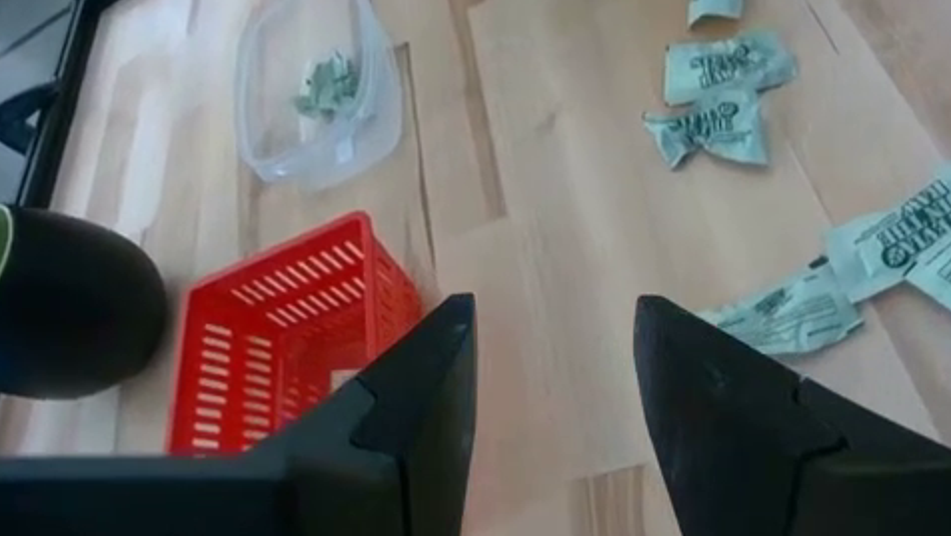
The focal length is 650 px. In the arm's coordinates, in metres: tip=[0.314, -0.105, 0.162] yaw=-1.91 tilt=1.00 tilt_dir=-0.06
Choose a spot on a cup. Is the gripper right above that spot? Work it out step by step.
Cup: pixel (34, 307)
Spot straight below the gripper: (705, 493)
Offset right in the image ~ -0.303 m
Offset up in the image ~ 0.098 m
Image right, in the arm's axes = (cos(yaw), sin(yaw)) = (cos(-1.91), sin(-1.91)) = (-0.333, -0.943)
Image up, in the arm's axes = (-sin(yaw), cos(yaw)) = (0.943, -0.333)
Move = offset right * image right + offset up * image up = -0.303 * (-0.333, -0.943) + 0.098 * (0.943, -0.333) = (0.193, 0.253) m
Target = tip + move = (0.314, -0.105) + (0.193, 0.253) = (0.507, 0.148) m
Distance to move = sqrt(0.193**2 + 0.253**2) = 0.318 m
Lined up (within 0.02 m)? 0.318 >= 0.02, so no
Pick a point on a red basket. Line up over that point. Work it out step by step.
Red basket: pixel (296, 317)
Spot straight below the gripper: (705, 493)
Offset right in the image ~ -0.189 m
Offset up in the image ~ 0.099 m
Image right, in the arm's axes = (cos(yaw), sin(yaw)) = (cos(-1.91), sin(-1.91)) = (-0.333, -0.943)
Image up, in the arm's axes = (-sin(yaw), cos(yaw)) = (0.943, -0.333)
Move = offset right * image right + offset up * image up = -0.189 * (-0.333, -0.943) + 0.099 * (0.943, -0.333) = (0.156, 0.145) m
Target = tip + move = (0.314, -0.105) + (0.156, 0.145) = (0.470, 0.040) m
Distance to move = sqrt(0.156**2 + 0.145**2) = 0.213 m
Lined up already (within 0.02 m)? 0.213 >= 0.02, so no
